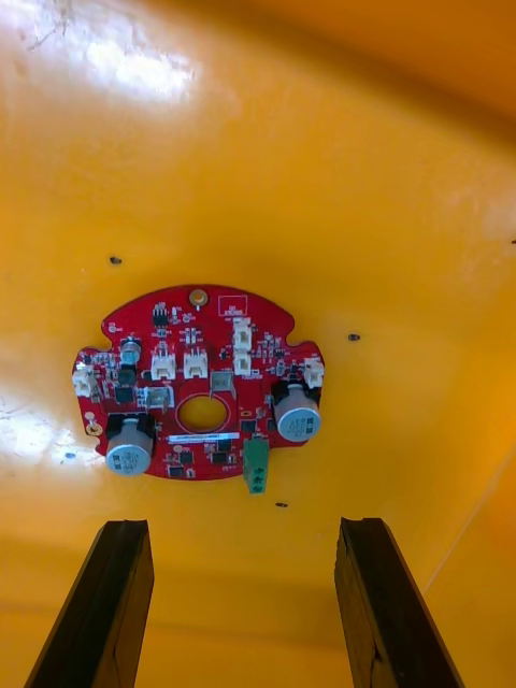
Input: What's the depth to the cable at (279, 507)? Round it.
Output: I can't tell, because I don't see any cable.
Input: So how far away from us is the surface at (447, 466) in this picture? Round it.
Output: 20 centimetres
Input: Is a round red circuit board visible? Reply YES or NO.
Output: YES
Input: depth of the surface at (400, 154)
Round it.
Output: 14 centimetres
